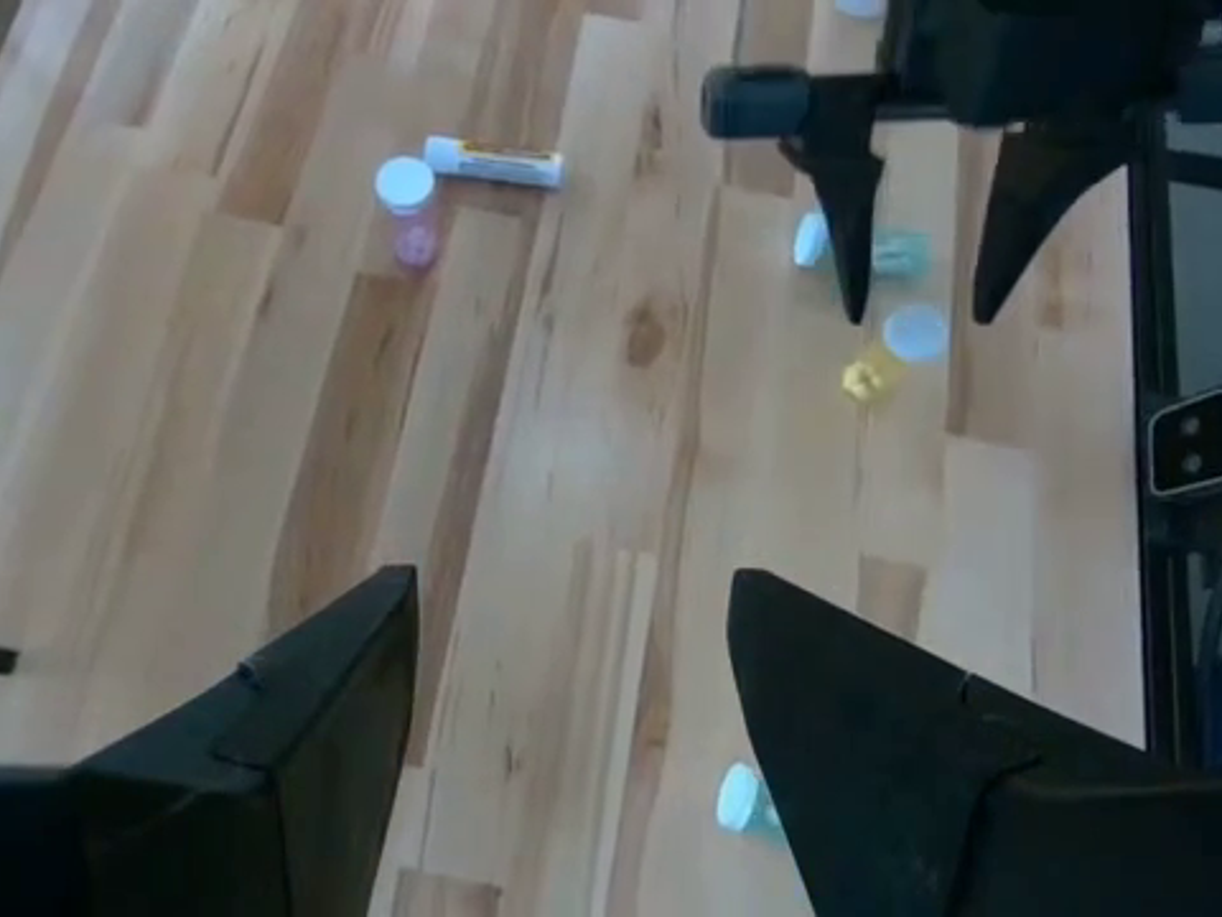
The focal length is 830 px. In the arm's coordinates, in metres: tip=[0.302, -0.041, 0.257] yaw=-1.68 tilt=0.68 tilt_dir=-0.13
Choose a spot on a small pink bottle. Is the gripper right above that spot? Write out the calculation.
Small pink bottle: at (408, 210)
Going straight down, the gripper lands at: (530, 706)
Error right in the picture ≈ -0.056 m
Error up in the picture ≈ 0.213 m
Picture right, in the arm's axes = (cos(yaw), sin(yaw)) = (cos(-1.68), sin(-1.68)) = (-0.109, -0.994)
Picture up, in the arm's axes = (-sin(yaw), cos(yaw)) = (0.994, -0.109)
Move = error right × picture right + error up × picture up = -0.056 × (-0.109, -0.994) + 0.213 × (0.994, -0.109) = (0.218, 0.032) m
New position = tip + move = (0.302, -0.041) + (0.218, 0.032) = (0.520, -0.009) m
Distance to move = √(0.218² + 0.032²) = 0.220 m
Lined up (within 0.02 m)? 0.220 ≥ 0.02, so no
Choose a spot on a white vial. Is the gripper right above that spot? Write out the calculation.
White vial: at (495, 166)
Going straight down, the gripper lands at: (530, 706)
Error right in the picture ≈ -0.017 m
Error up in the picture ≈ 0.272 m
Picture right, in the arm's axes = (cos(yaw), sin(yaw)) = (cos(-1.68), sin(-1.68)) = (-0.109, -0.994)
Picture up, in the arm's axes = (-sin(yaw), cos(yaw)) = (0.994, -0.109)
Move = error right × picture right + error up × picture up = -0.017 × (-0.109, -0.994) + 0.272 × (0.994, -0.109) = (0.272, -0.013) m
New position = tip + move = (0.302, -0.041) + (0.272, -0.013) = (0.574, -0.054) m
Distance to move = √(0.272² + (-0.013)²) = 0.272 m
Lined up (within 0.02 m)? 0.272 ≥ 0.02, so no
